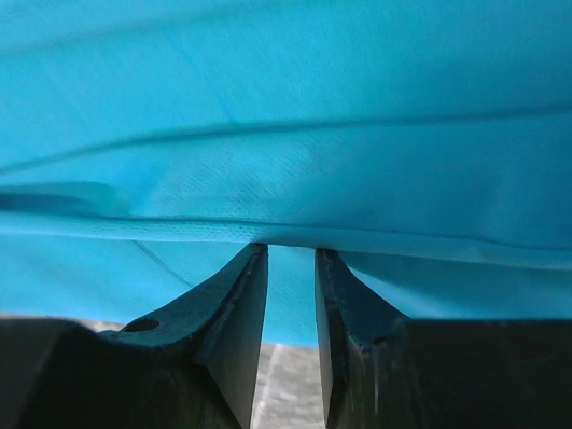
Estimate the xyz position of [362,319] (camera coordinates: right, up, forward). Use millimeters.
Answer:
(14, -19, 79)

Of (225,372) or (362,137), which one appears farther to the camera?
(362,137)

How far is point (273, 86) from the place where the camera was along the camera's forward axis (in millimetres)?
131

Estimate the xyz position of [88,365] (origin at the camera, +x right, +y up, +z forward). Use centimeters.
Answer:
(-1.9, -1.4, 4.1)

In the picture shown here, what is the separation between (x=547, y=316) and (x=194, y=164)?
0.431 ft

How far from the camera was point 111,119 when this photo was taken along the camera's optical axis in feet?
0.53

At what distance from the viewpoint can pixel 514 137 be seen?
0.372ft

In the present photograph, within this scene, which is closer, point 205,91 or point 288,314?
point 205,91

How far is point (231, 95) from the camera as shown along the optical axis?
0.14 m

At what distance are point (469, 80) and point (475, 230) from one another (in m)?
0.05

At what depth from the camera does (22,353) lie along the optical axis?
0.03 m

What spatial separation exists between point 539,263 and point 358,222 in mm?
57

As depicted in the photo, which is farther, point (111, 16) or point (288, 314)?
point (288, 314)

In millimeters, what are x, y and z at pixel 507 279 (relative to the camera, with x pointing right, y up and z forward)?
(72, -21, 134)

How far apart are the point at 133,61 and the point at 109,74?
12 mm

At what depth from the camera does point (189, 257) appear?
0.598ft

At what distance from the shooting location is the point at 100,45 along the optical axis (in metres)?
0.15

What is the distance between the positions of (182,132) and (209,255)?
53 millimetres

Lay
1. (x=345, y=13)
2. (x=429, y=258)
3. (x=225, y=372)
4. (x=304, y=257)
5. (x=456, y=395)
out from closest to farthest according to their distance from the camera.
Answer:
(x=456, y=395) → (x=225, y=372) → (x=345, y=13) → (x=429, y=258) → (x=304, y=257)

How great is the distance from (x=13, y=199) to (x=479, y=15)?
0.21m

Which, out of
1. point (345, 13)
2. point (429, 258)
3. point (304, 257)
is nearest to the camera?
point (345, 13)

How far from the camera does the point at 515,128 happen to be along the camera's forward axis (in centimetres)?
11.2

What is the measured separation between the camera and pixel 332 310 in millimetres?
87
